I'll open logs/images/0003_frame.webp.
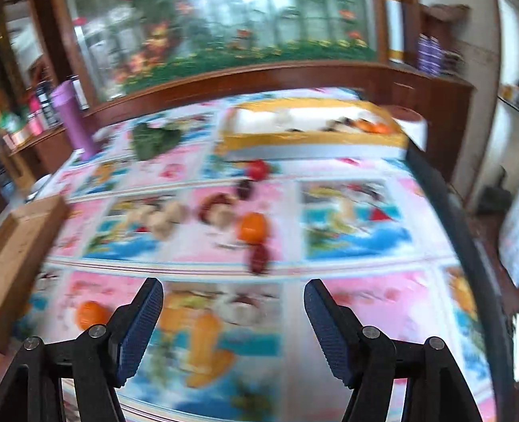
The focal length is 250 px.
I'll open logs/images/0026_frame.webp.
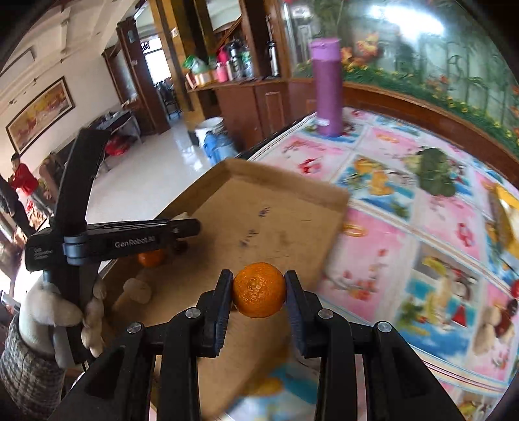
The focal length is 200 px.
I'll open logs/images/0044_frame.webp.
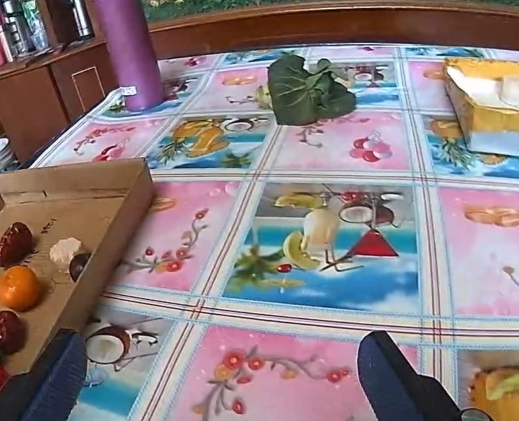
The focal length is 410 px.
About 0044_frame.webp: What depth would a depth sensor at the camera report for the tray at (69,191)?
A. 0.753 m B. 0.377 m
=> B
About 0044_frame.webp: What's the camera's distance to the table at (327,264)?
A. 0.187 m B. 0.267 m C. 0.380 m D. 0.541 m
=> B
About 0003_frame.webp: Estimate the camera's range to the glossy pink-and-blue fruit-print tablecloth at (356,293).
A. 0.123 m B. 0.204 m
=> B
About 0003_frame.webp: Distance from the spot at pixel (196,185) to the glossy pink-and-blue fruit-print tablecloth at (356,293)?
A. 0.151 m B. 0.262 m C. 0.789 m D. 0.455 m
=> B
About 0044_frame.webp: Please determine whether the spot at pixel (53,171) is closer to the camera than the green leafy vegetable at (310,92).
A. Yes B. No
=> A
